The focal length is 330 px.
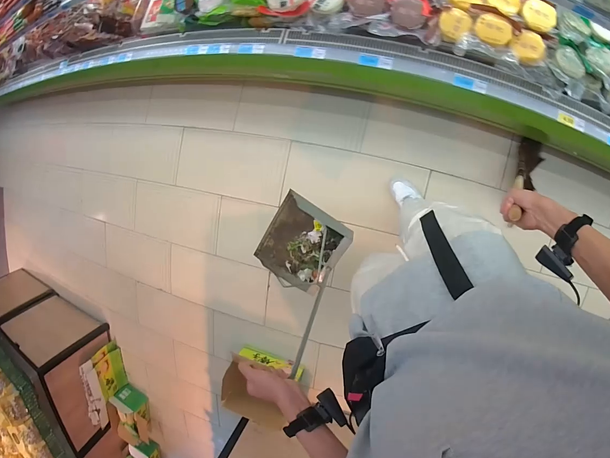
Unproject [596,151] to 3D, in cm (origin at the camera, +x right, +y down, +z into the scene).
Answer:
(109.1, -34.8, 90.1)

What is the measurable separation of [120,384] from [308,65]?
251.6 cm

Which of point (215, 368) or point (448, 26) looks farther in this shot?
point (215, 368)

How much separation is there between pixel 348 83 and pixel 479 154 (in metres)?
0.598

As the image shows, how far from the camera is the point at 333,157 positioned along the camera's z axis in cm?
140.1

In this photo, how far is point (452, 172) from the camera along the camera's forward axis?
4.089 feet

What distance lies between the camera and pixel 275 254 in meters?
1.147

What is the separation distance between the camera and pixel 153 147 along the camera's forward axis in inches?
69.08

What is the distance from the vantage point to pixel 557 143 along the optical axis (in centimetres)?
100.9

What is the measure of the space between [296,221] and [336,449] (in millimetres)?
758

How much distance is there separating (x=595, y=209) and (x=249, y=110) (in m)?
1.647

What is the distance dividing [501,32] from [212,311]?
5.816 ft

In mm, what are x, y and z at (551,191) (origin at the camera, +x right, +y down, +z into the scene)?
(1022, -188, 1121)

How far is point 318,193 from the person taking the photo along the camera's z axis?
1.455m

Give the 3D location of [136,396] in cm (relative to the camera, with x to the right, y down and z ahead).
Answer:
(-135.0, 116.5, 204.8)

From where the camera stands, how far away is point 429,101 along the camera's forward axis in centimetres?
113.7

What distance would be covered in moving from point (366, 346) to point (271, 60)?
4.093ft

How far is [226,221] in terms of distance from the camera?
1618 millimetres

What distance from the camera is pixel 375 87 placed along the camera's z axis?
118.7 cm
